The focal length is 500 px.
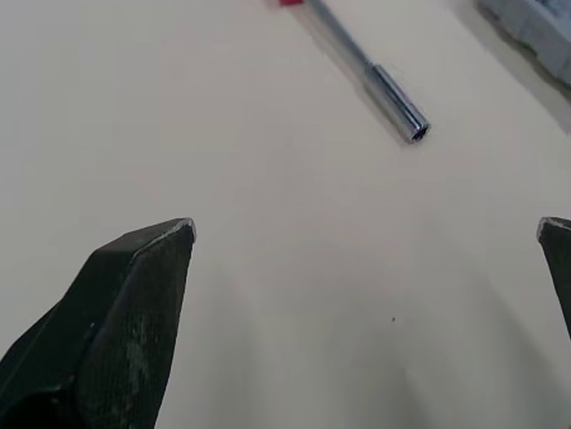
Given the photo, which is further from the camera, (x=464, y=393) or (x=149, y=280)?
(x=464, y=393)

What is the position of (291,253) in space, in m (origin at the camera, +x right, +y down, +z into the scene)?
(0.002, 0.011, 0.148)

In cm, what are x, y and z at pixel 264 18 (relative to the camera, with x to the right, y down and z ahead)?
(-0.8, -8.0, 20.1)

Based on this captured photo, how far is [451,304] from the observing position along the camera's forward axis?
0.144m

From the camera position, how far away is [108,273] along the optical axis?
0.236 ft

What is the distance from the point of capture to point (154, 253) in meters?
0.081

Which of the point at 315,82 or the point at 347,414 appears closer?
the point at 347,414

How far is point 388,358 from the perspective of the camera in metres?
0.136

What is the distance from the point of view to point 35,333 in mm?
65

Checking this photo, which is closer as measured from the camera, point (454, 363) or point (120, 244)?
point (120, 244)

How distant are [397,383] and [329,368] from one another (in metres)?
0.018

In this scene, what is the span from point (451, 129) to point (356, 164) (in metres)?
0.041

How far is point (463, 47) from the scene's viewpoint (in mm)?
201

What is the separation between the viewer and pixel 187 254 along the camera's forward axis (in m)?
0.101

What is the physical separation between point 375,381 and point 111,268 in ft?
0.278

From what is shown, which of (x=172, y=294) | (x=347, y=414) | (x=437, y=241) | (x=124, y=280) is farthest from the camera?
(x=437, y=241)

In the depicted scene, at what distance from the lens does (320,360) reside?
13.4 cm

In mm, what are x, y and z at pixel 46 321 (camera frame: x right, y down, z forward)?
(-30, 13, 65)

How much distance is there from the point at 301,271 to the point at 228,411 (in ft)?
0.137

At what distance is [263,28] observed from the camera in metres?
0.197

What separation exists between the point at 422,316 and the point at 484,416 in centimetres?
3.0

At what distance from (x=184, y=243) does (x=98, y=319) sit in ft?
0.115

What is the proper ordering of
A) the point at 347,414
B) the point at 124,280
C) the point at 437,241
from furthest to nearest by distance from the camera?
1. the point at 437,241
2. the point at 347,414
3. the point at 124,280
